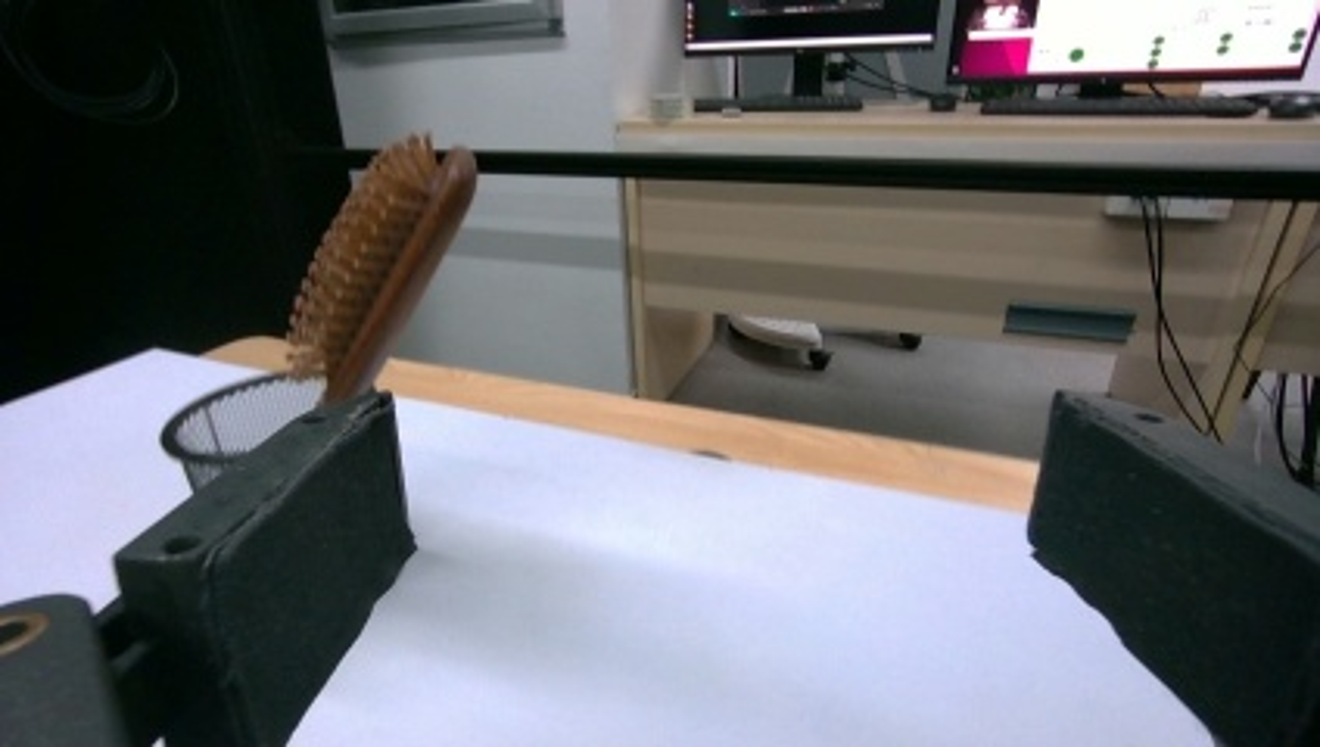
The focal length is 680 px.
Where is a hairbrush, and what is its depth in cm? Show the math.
Location: (390, 231)
Opposite edges: (310, 377), (434, 154)
Span in pixels = √((434 − 310)² + (377 − 154)²) = 255 px
Actual span ≈ 10.7 cm
Depth = focal length × actual span / span in pixels = 680 × 10.7 / 255 = 28.5 cm
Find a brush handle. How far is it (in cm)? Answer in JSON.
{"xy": [437, 225], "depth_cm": 26.5}
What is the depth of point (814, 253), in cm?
140.2
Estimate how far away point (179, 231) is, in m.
1.412
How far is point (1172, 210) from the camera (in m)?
1.111
